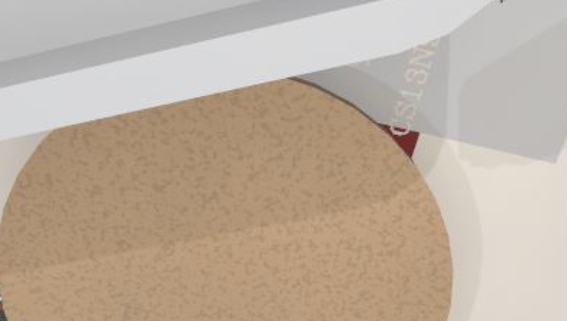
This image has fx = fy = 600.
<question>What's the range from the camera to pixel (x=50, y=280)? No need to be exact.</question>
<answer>136 millimetres</answer>
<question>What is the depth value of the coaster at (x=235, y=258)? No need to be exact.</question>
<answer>134 millimetres</answer>
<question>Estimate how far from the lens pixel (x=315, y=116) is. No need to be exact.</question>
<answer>123 millimetres</answer>
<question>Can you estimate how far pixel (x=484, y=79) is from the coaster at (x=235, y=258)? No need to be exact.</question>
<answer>65 millimetres</answer>
